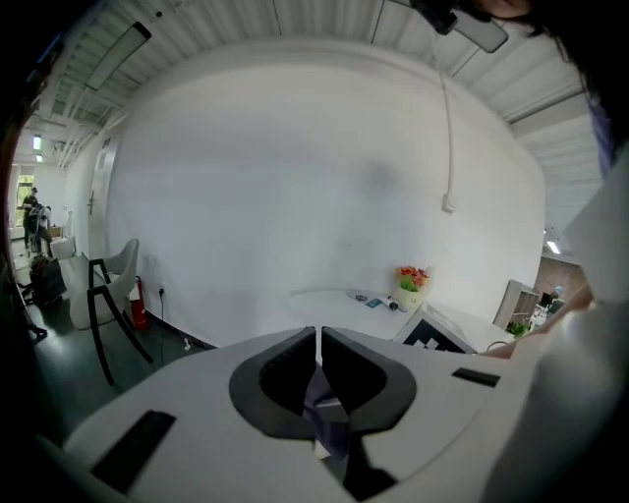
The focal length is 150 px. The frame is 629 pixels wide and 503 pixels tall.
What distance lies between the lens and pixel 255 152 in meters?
0.65

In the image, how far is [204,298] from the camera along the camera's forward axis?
79.4 cm

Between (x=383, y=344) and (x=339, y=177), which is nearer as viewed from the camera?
(x=383, y=344)

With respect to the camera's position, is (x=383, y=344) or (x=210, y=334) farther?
(x=210, y=334)

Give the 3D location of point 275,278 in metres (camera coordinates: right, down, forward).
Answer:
(-0.212, 0.128, 0.748)

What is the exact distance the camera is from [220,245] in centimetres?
73.4

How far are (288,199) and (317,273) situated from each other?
1.280 ft

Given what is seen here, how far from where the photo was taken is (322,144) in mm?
634

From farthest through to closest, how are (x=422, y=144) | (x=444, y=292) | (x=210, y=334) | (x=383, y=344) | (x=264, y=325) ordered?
(x=210, y=334) → (x=444, y=292) → (x=422, y=144) → (x=264, y=325) → (x=383, y=344)

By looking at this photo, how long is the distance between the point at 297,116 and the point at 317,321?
0.95 metres

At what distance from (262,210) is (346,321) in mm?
618

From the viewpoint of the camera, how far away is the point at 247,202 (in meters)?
0.69

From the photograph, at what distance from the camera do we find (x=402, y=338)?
0.370ft

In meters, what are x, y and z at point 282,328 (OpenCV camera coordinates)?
(-0.090, 0.197, 0.362)

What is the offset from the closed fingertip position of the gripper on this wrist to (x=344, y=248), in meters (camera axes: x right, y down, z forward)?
(0.127, -0.082, 0.602)

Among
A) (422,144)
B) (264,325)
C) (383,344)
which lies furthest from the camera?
(422,144)

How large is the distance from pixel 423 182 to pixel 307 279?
2.632 feet

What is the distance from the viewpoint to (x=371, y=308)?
568 mm

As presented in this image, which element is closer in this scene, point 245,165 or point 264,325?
point 264,325

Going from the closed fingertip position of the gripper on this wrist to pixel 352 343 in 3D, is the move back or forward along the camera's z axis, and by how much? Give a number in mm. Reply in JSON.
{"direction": "back", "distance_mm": 30}

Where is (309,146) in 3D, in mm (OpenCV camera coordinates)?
(-37, -529, 638)

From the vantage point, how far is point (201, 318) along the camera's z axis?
82.1cm

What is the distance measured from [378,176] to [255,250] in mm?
724

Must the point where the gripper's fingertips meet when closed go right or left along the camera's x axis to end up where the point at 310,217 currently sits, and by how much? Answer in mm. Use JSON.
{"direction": "left", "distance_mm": 39}

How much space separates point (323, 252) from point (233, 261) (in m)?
0.49

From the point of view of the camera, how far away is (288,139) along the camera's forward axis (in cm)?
63.3

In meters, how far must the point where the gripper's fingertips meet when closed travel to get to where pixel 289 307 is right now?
0.39
